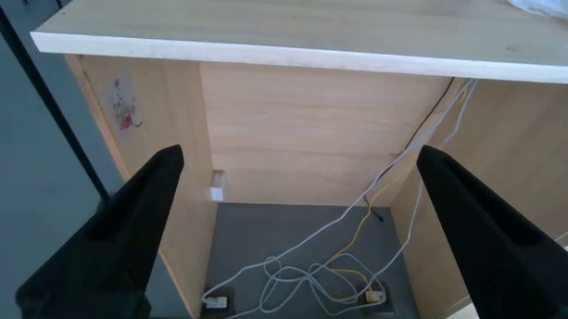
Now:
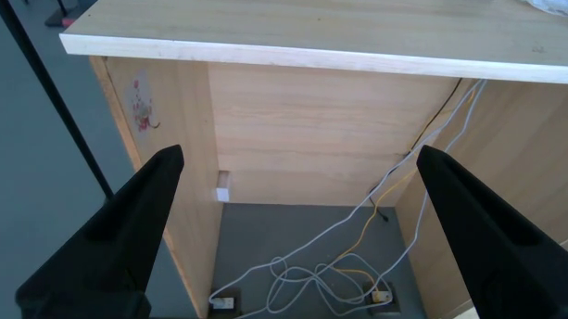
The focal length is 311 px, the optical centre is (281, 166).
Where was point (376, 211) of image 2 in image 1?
[371, 211]
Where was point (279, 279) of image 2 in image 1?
[272, 279]
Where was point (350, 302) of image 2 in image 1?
[344, 302]
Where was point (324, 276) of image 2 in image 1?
[318, 276]
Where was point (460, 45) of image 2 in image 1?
[435, 44]
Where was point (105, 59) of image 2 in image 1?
[80, 58]
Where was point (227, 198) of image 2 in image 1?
[221, 198]
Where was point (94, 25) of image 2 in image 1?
[68, 23]
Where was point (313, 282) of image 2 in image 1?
[307, 282]
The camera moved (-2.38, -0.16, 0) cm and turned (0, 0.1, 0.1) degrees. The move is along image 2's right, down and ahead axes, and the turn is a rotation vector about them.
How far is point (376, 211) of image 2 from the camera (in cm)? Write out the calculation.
Match in image 1: (371, 211)
Lens distortion: small
Corrected for the turn = (371, 211) rotated by (0, -0.1, -0.1) degrees = (370, 211)
Shift in x = 370 - 376 = -6 px, too small to triangulate
Estimated depth ≈ 130.4 cm
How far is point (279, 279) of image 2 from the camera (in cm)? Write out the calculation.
Match in image 1: (272, 279)
Lens distortion: small
Corrected for the turn = (272, 279) rotated by (0, -0.1, -0.1) degrees = (272, 279)
Shift in x = 272 - 279 = -7 px, too small to triangulate
Estimated depth ≈ 110.5 cm
